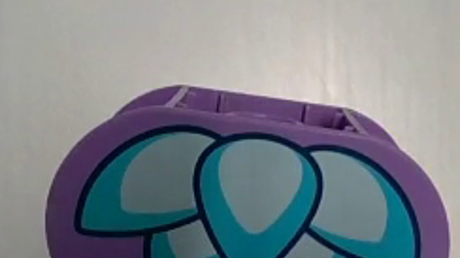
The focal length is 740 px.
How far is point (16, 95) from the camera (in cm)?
28.6
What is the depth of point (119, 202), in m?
0.111
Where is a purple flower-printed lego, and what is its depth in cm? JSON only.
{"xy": [232, 223], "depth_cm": 11.3}
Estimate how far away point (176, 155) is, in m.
0.111
